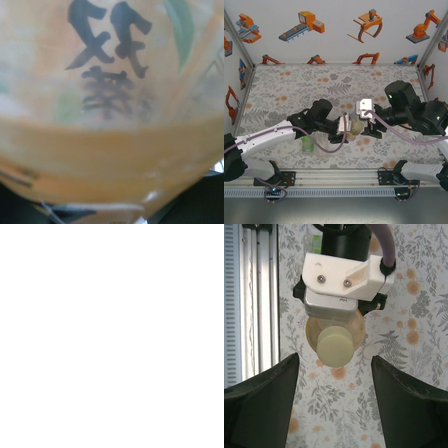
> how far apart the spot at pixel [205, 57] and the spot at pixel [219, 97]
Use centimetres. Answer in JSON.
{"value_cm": 7.6}
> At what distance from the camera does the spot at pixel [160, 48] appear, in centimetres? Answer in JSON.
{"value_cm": 33.3}
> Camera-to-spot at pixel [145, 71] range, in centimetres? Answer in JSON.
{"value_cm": 32.7}
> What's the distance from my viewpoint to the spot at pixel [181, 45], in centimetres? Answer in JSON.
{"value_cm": 33.4}
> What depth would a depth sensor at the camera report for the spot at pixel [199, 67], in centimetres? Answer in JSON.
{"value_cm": 33.1}
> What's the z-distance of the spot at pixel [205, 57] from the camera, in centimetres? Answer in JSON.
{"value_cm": 33.4}
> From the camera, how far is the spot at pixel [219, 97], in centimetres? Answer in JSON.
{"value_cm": 31.7}
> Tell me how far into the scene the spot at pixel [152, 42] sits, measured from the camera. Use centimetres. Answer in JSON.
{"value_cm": 33.4}
